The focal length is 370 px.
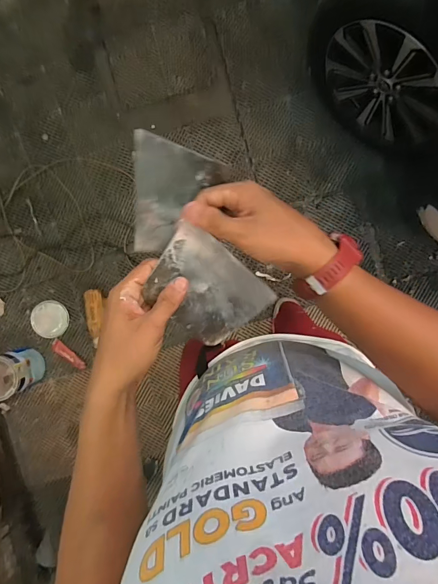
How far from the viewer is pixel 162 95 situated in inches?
58.79

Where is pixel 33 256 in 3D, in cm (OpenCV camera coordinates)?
(-77.0, -14.7, 151.2)

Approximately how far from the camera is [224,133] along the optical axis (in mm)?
1490

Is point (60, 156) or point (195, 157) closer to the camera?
point (195, 157)

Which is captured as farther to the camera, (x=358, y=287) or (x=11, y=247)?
(x=11, y=247)

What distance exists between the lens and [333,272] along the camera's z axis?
0.355 metres

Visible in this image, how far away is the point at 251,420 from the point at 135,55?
5.241ft

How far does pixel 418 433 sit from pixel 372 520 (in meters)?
0.087

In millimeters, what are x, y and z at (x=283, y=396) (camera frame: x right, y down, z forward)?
(65, 105, 365)

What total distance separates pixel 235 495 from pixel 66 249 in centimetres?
146.5

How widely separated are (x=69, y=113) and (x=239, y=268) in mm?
1477

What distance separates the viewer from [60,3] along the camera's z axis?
4.915 feet

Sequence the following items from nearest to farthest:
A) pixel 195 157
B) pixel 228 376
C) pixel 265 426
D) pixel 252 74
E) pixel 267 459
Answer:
pixel 267 459 < pixel 265 426 < pixel 195 157 < pixel 228 376 < pixel 252 74

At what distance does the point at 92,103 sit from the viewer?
152.0 cm

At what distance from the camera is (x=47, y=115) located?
1.521 metres

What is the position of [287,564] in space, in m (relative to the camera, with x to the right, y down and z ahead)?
(0.039, 0.156, 0.208)

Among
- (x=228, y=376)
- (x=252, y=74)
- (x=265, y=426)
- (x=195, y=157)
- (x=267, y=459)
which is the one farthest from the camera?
(x=252, y=74)

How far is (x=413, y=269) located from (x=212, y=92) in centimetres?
107.9

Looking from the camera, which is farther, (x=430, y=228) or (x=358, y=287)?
(x=430, y=228)

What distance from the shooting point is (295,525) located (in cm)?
23.0

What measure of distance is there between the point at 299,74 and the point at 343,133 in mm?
284

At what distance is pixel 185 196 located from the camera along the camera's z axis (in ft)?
1.328

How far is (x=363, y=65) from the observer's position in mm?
1148
